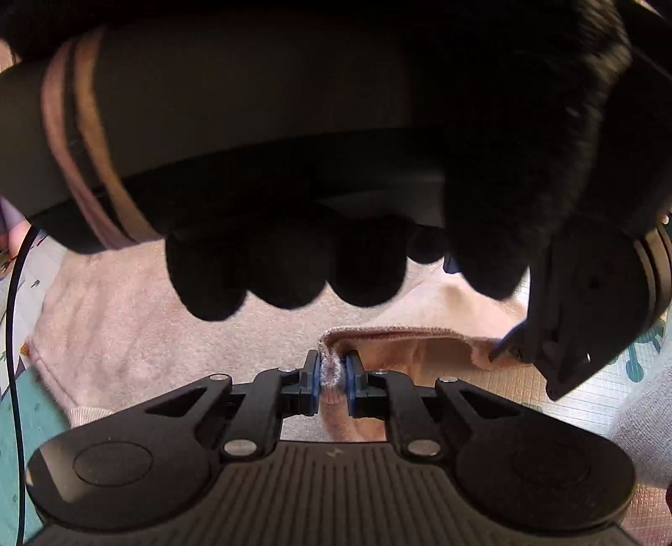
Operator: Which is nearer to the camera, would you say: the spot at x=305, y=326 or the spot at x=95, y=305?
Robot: The spot at x=305, y=326
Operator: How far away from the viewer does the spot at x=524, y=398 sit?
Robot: 19.3 cm
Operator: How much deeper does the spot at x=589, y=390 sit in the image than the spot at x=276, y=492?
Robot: 13.9 cm
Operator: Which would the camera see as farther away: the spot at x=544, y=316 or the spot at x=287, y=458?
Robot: The spot at x=544, y=316
